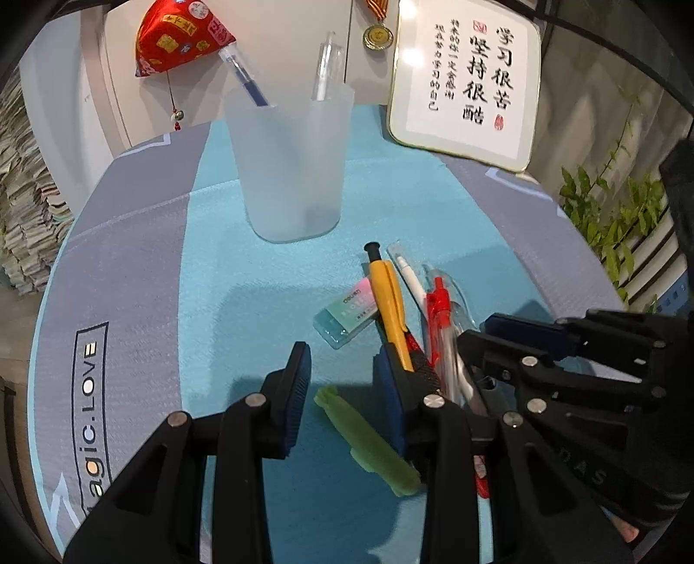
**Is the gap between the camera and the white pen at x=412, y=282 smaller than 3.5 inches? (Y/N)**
N

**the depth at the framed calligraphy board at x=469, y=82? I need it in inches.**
8.5 inches

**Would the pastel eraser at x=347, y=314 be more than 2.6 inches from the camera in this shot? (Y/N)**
Y

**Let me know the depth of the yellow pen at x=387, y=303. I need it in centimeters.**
13.6 centimeters

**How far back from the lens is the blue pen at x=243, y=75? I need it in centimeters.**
11.4 centimeters

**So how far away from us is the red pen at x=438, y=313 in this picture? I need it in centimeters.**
13.7 centimeters

